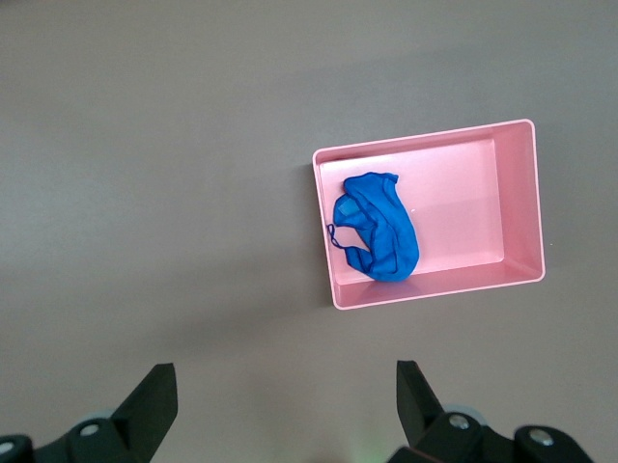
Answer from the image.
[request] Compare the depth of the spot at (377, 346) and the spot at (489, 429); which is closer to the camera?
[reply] the spot at (489, 429)
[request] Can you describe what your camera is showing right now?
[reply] A crumpled blue piece of fabric lies in a pink rectangular bin on a plain grey surface, with my two black gripper fingers at the bottom of the view.
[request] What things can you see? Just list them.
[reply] A bin, some crumpled fabric, and my gripper fingers.
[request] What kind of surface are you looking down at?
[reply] It's a smooth, plain grey surface.
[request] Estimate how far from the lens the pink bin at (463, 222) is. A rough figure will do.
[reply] about 643 millimetres
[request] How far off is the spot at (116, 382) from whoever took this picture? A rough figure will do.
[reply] about 687 millimetres
